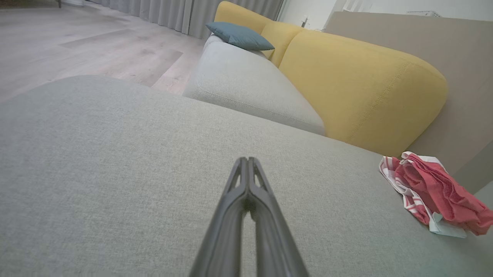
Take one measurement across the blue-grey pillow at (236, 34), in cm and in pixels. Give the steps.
Actual span ≈ 66.6 cm
Edge pixels: (206, 23), (274, 49)
Span in pixels = √((274 - 206)² + (49 - 23)²) = 73 px
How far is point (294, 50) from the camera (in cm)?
140.2
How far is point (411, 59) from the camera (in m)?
0.612
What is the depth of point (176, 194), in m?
0.215
